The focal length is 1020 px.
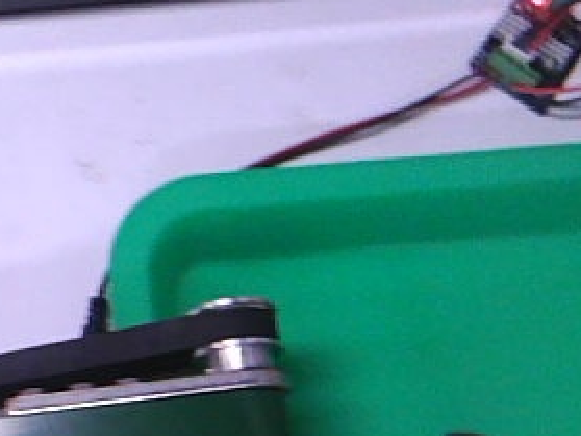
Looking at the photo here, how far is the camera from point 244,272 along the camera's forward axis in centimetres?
36.9

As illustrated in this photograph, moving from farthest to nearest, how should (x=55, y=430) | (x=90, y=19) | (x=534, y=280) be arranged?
(x=90, y=19), (x=534, y=280), (x=55, y=430)

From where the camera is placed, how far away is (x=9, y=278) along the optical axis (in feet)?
1.168

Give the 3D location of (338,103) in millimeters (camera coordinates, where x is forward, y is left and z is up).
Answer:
(407, -18, 45)

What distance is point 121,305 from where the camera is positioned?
0.334 metres

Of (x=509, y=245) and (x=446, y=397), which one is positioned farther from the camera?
(x=509, y=245)

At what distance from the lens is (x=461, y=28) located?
43.0cm

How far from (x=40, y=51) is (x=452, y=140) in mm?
165

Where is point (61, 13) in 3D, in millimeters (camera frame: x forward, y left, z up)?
(410, 92, 83)

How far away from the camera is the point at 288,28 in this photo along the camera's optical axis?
0.420m

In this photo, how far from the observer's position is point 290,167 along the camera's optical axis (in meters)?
0.356

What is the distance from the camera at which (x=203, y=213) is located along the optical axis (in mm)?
347

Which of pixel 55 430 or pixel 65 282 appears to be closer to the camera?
pixel 55 430

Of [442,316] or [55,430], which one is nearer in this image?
[55,430]

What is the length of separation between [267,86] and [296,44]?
2.4cm

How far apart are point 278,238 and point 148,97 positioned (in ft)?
0.267

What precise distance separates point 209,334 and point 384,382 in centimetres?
9.3

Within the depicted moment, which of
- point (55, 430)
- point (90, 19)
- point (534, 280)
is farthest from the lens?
point (90, 19)

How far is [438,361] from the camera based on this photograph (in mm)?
367

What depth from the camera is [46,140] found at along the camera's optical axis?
383 millimetres

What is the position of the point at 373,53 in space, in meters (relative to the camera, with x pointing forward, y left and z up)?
(0.419, -0.033, 0.066)

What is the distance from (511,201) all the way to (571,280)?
0.130 ft

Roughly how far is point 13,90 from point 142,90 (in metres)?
0.050
